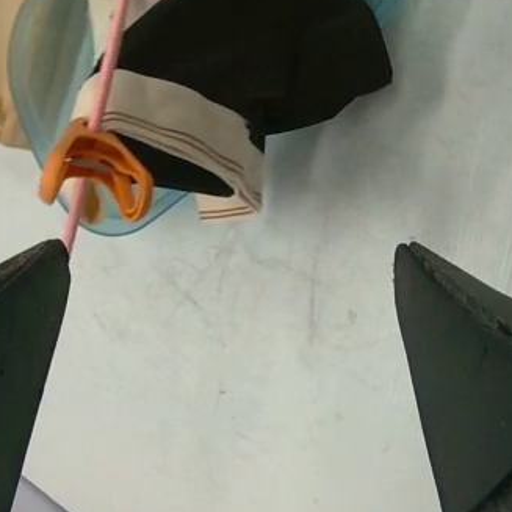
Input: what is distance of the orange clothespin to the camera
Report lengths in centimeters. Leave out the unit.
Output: 19.3
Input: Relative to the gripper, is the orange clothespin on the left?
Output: Yes.
